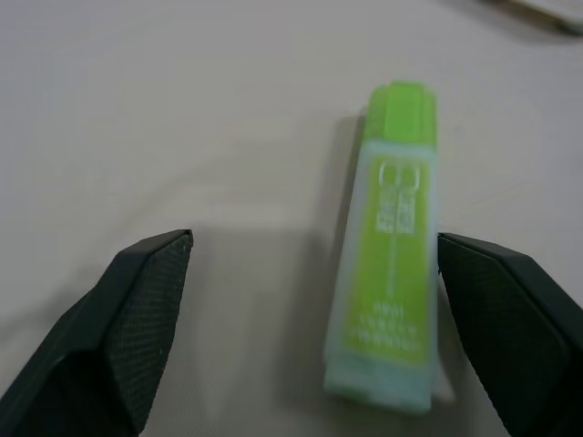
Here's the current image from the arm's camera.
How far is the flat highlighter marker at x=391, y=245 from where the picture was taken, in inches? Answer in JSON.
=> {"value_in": 3.6}
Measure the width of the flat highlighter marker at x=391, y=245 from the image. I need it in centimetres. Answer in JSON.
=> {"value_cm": 2.4}
